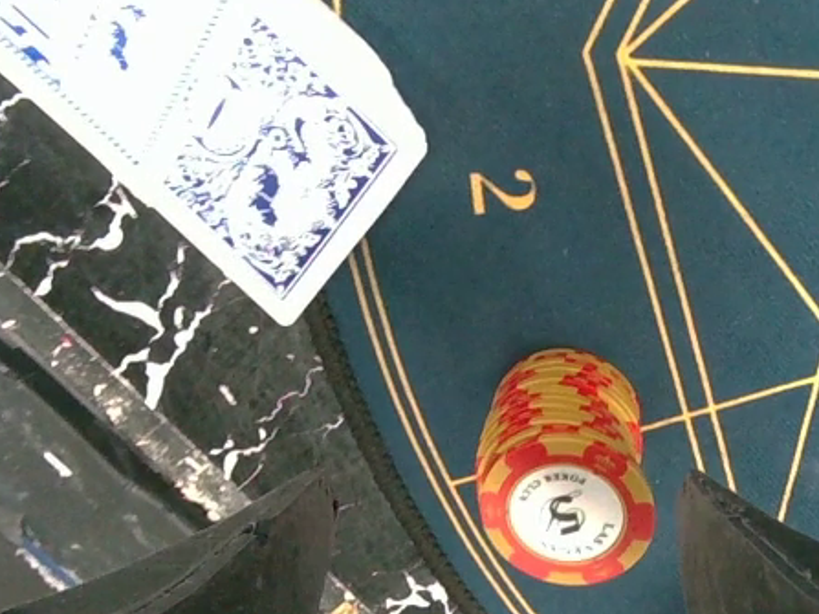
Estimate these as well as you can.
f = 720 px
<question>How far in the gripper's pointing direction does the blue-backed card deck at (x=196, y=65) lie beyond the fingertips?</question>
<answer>Roughly 81 millimetres ahead of the tips.</answer>
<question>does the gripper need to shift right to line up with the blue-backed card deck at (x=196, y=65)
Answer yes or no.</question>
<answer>No</answer>
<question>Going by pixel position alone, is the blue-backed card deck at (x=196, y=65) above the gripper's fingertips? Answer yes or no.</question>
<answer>Yes.</answer>
